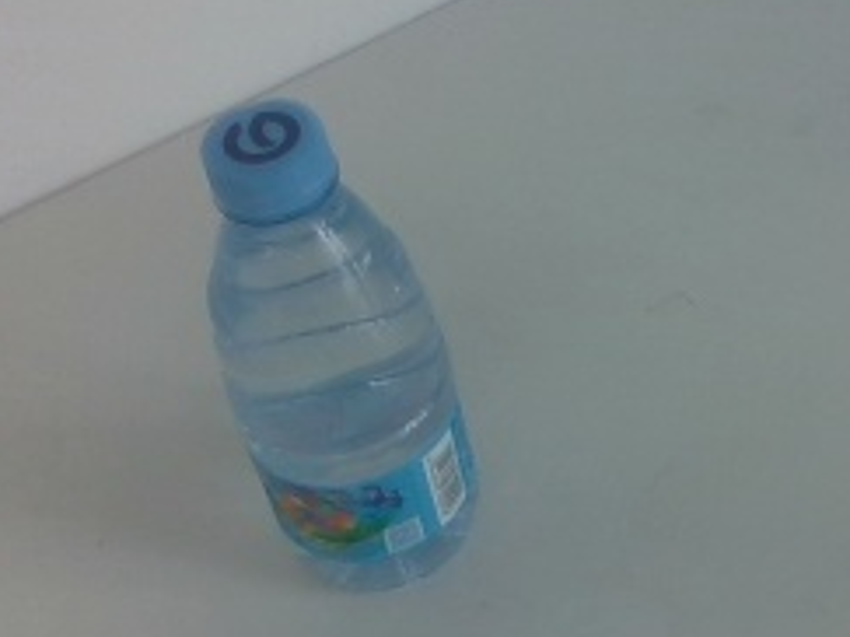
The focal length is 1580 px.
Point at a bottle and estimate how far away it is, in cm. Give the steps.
Position in the image: (327, 327)
Edge pixels: (226, 378), (428, 310)
Span in pixels = √((428 - 226)² + (378 - 310)²) = 213 px
Real span ≈ 5.8 cm
Distance = focal length × real span / span in pixels = 1580 × 5.8 / 213 = 43.0 cm
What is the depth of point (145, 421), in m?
0.55
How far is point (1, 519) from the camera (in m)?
0.53
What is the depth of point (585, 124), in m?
0.63
